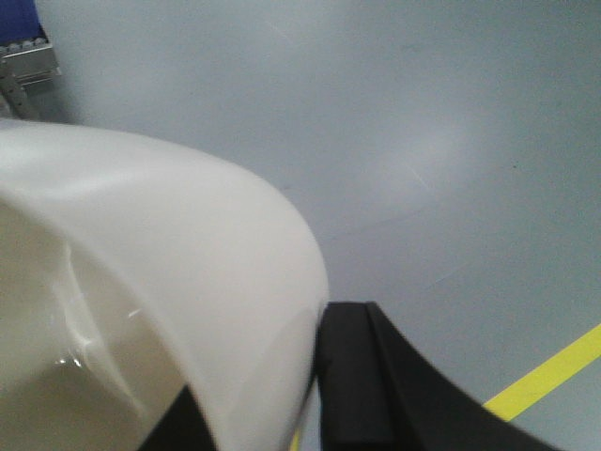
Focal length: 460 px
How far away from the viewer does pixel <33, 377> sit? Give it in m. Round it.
0.17

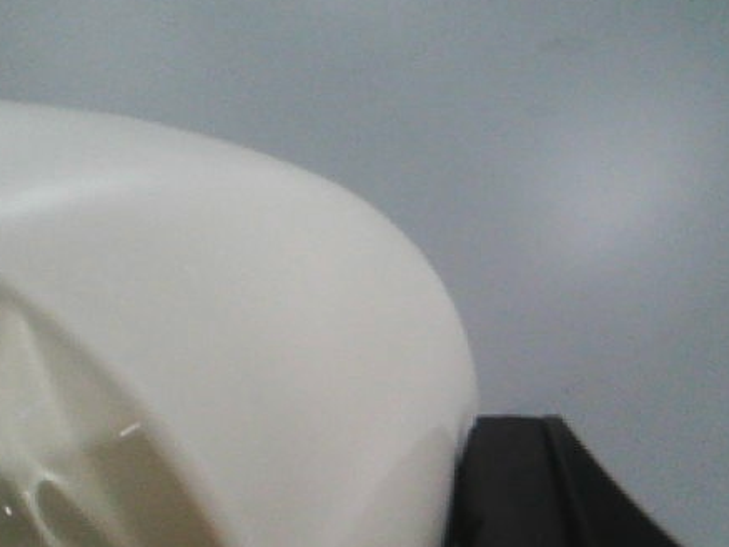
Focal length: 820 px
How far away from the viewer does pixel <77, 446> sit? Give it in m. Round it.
0.17

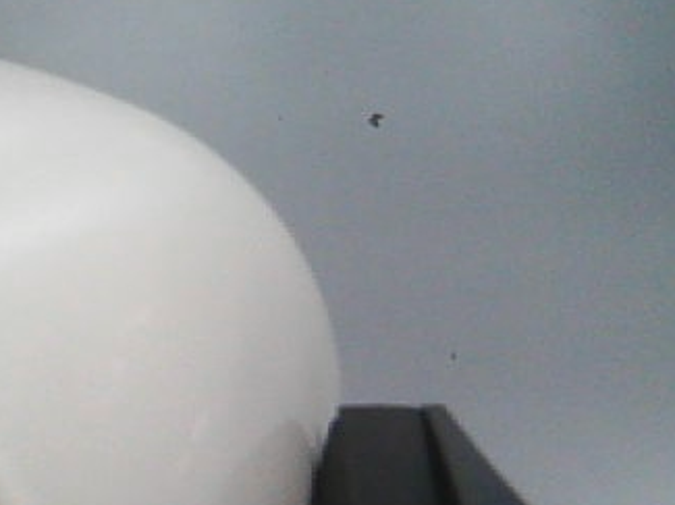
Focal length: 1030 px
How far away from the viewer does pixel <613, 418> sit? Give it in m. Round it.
1.18

